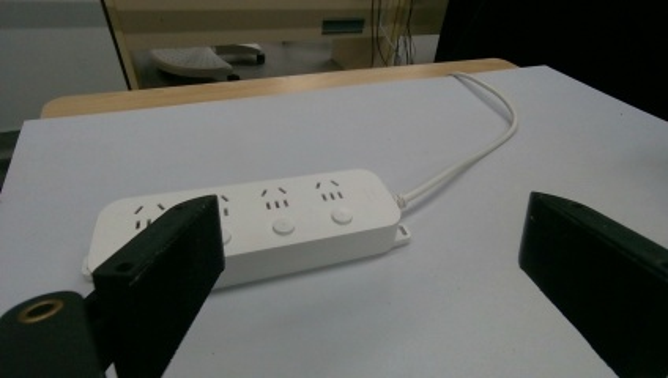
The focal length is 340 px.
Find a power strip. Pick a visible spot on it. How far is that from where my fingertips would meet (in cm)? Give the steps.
Where the fingertips would meet: pixel (363, 211), depth: about 11.4 cm
Power strip: pixel (252, 226), depth: about 22.8 cm
Forward = object depth - fingertip depth = 22.8 - 11.4 = 11.4 cm
Right of the fingertips: about -6.4 cm
Down from the fingertips: about 1.7 cm
Straight-line distance = sqrt(forward^2 + right^2 + down^2) = sqrt(11.4^2 + (-6.4)^2 + 1.7^2) = 13.2 cm
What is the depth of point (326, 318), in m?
0.217
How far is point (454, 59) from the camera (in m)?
1.427
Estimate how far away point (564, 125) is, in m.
0.464
